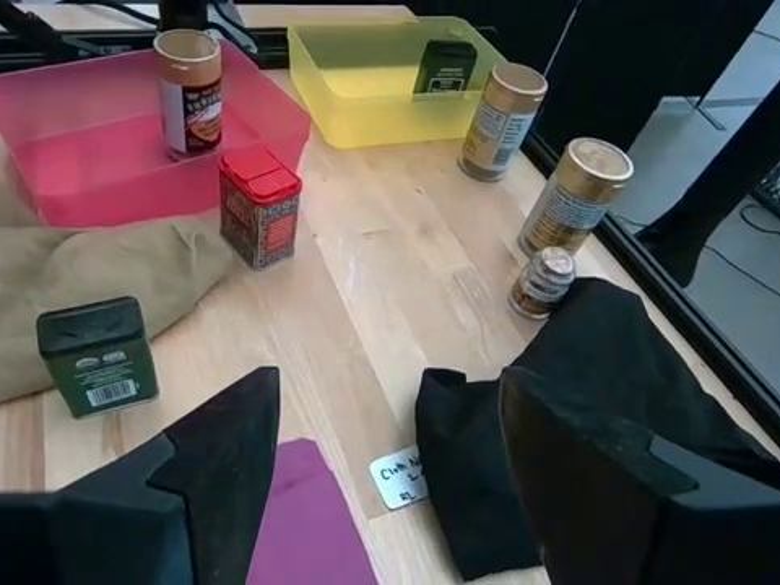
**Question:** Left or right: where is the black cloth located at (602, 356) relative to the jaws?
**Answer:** right

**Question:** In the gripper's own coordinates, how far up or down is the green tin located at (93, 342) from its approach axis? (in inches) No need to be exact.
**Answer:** down by 3 inches

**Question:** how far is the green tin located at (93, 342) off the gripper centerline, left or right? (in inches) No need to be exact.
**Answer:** left by 6 inches

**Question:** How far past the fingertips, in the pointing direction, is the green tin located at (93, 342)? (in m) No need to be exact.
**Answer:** 0.18 metres

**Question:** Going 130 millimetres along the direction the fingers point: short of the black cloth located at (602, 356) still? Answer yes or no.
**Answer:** yes

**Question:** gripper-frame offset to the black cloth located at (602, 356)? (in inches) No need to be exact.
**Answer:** right by 7 inches; down by 5 inches; forward by 10 inches

